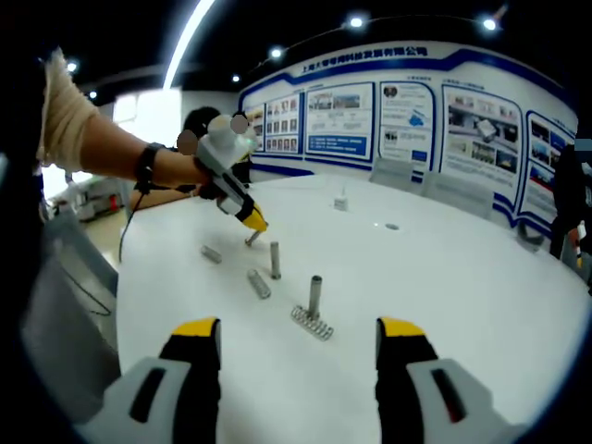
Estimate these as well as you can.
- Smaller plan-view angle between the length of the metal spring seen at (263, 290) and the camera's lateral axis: 55 degrees
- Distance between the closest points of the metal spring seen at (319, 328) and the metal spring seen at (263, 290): 4.2 cm
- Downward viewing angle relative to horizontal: 22 degrees
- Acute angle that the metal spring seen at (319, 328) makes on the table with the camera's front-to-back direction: 42 degrees
